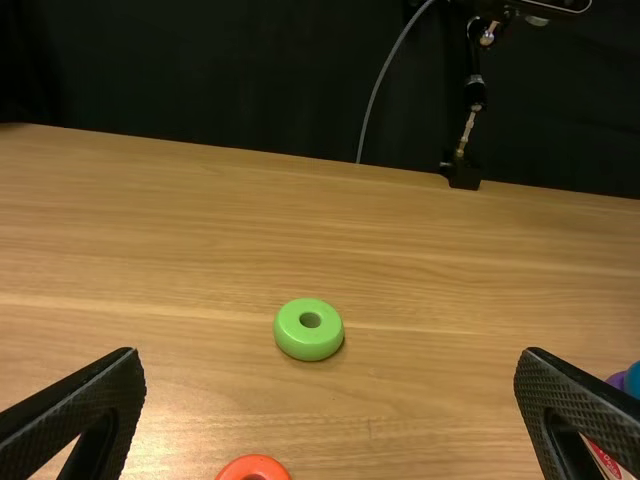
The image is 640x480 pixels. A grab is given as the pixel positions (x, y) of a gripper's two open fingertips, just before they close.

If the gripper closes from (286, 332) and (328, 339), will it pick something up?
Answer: No

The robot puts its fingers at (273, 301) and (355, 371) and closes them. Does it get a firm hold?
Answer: Yes

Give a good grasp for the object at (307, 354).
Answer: [[259, 327], [355, 345]]

